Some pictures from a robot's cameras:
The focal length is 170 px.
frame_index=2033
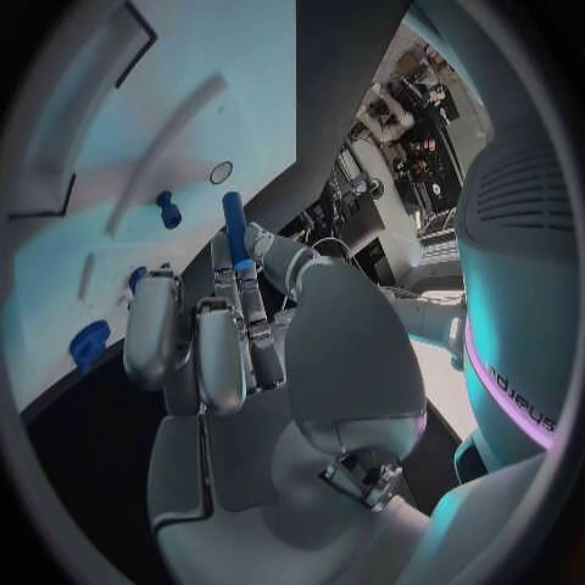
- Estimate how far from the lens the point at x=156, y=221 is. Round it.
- 10 cm
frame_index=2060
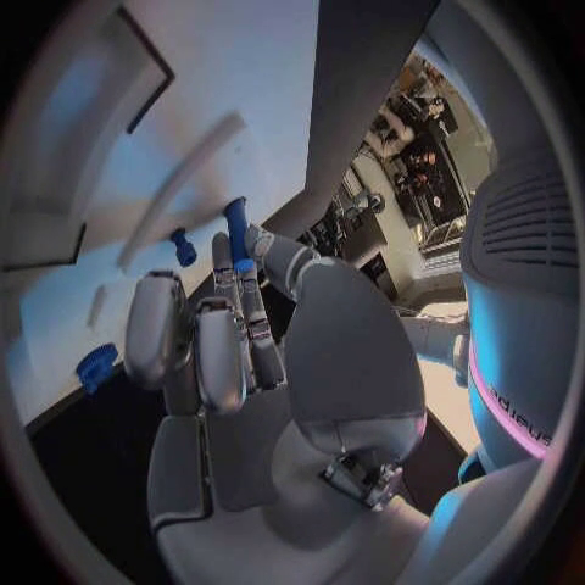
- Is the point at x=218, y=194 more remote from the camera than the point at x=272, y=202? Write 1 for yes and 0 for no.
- 0
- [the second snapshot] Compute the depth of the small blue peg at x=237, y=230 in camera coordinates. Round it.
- 12 cm
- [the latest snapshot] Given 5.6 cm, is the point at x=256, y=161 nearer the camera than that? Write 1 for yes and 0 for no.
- 0
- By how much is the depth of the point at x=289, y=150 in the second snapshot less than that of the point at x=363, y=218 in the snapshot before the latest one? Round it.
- 126 cm
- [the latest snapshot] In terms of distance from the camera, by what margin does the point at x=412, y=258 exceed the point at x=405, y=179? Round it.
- 84 cm
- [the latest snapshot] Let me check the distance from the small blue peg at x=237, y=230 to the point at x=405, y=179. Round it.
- 310 cm
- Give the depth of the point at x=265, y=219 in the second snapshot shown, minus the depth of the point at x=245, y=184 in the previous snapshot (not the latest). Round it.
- 5 cm
